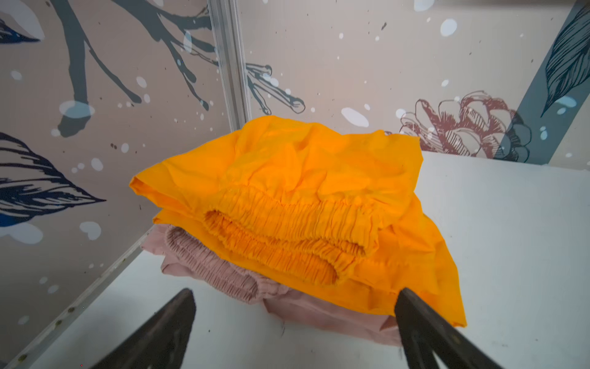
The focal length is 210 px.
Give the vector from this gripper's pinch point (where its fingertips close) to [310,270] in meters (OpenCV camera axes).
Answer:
(0.015, 0.021, 0.083)

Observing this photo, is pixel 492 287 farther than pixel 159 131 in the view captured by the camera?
No

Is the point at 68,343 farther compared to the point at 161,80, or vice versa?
the point at 161,80

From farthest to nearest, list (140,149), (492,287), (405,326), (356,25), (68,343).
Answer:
1. (356,25)
2. (140,149)
3. (492,287)
4. (68,343)
5. (405,326)

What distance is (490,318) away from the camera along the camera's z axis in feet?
0.62

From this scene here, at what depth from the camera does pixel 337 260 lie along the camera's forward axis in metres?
0.17

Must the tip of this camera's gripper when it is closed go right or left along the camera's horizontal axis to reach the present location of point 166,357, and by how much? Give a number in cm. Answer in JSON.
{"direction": "left", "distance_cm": 4.8}

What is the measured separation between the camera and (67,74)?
21.7 cm

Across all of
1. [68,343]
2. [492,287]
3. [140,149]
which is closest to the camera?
[68,343]

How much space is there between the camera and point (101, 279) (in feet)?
0.90

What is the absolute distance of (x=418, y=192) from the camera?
0.33m

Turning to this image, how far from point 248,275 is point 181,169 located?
134mm

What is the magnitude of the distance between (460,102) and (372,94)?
15.8 cm

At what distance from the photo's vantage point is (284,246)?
0.18 meters

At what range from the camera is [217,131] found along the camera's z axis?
18.31 inches

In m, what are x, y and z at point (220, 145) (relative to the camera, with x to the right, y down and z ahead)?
(-0.097, -0.043, 0.277)

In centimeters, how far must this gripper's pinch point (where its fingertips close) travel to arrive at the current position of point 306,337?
11.5

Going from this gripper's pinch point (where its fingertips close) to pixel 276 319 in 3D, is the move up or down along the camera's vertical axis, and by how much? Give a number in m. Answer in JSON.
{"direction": "down", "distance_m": 0.068}

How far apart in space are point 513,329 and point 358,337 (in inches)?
5.47

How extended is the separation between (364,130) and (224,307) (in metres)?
0.41

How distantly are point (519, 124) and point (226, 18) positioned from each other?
0.58m

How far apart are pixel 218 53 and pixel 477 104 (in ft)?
1.68

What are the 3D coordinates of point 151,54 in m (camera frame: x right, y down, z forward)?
(-0.205, -0.168, 0.299)

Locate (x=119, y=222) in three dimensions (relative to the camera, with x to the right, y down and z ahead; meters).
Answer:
(-0.243, 0.056, 0.290)

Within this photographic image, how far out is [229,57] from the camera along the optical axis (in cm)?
43.9

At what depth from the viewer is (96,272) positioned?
0.885 feet

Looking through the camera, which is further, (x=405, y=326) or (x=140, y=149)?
(x=140, y=149)
